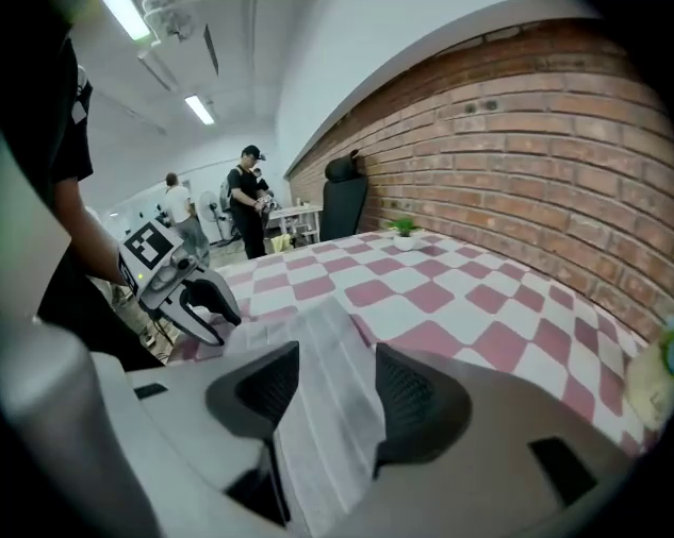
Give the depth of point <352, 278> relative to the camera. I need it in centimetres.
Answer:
34.2 cm
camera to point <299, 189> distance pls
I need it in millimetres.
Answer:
2748 mm
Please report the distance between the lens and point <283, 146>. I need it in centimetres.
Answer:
253.4 cm
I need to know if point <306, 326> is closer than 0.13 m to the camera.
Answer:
No
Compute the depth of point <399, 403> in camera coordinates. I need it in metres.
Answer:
0.065 m
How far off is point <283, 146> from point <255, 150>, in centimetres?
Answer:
170.6 cm
